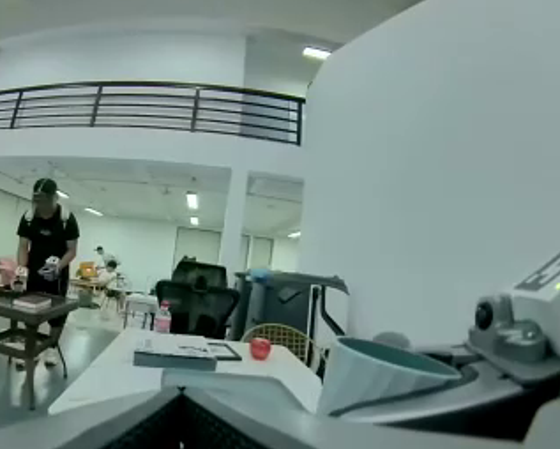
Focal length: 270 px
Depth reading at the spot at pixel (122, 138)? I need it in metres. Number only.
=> 3.12
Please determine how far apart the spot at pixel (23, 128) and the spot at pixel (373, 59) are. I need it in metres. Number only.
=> 4.54
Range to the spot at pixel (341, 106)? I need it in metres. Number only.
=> 2.83
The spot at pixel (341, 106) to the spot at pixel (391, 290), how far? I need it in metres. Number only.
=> 1.92
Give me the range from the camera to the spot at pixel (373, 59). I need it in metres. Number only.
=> 2.26
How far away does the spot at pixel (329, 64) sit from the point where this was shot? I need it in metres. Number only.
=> 3.18
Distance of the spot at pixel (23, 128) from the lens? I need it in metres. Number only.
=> 2.73
